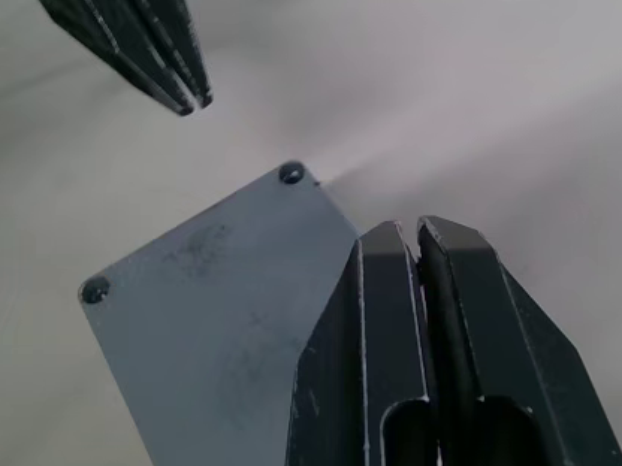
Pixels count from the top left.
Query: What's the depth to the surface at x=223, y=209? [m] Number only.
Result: 0.164
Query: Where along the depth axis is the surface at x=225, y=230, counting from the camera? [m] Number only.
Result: 0.160
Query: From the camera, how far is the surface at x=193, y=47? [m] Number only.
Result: 0.132
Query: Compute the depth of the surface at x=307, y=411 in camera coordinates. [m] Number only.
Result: 0.062
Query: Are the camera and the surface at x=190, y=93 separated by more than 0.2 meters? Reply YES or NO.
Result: NO
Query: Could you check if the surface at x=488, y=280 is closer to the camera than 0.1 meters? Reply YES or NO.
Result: YES
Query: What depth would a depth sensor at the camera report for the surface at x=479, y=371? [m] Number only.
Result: 0.061
